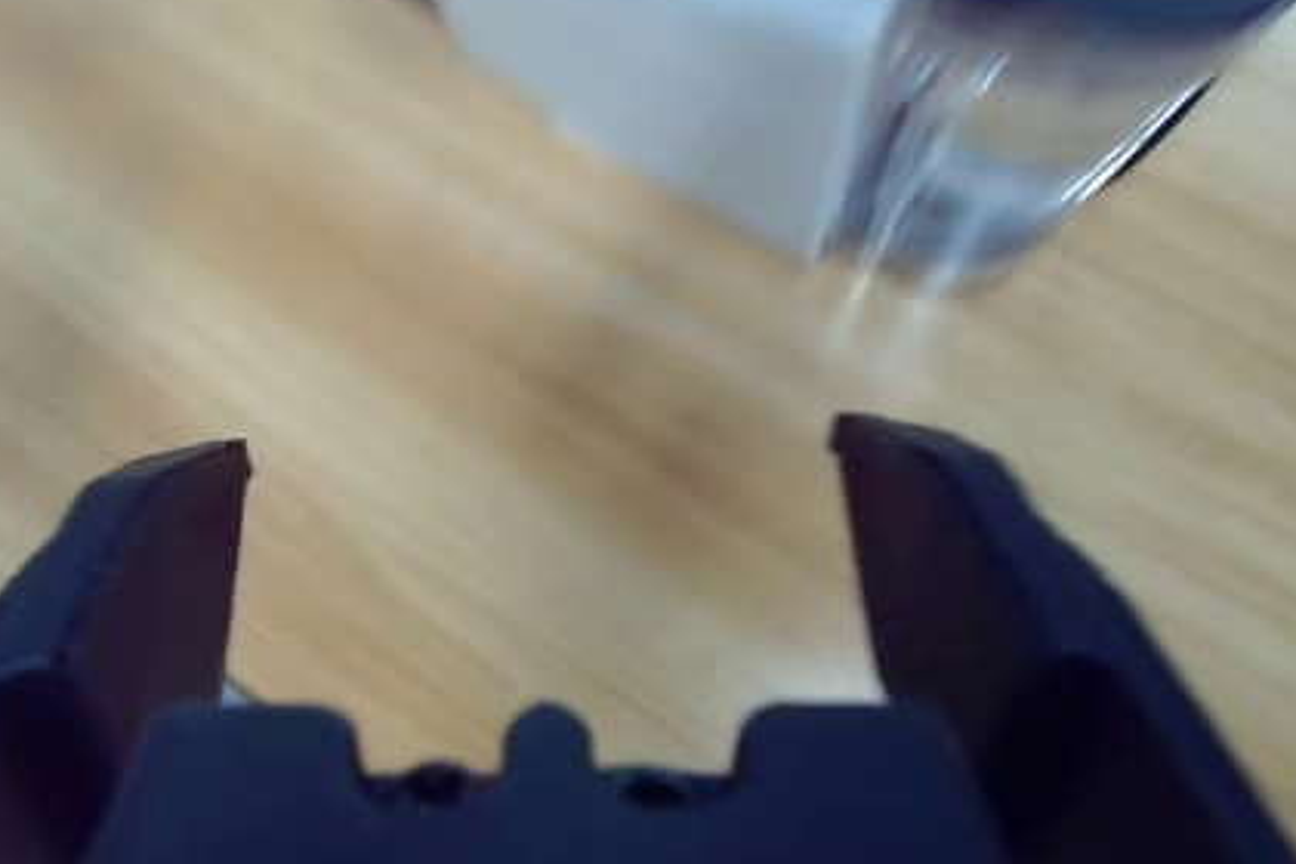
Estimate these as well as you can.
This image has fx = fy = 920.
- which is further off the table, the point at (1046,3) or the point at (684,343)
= point at (1046,3)
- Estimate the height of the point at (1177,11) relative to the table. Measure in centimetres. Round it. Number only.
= 17
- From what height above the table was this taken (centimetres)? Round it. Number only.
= 36
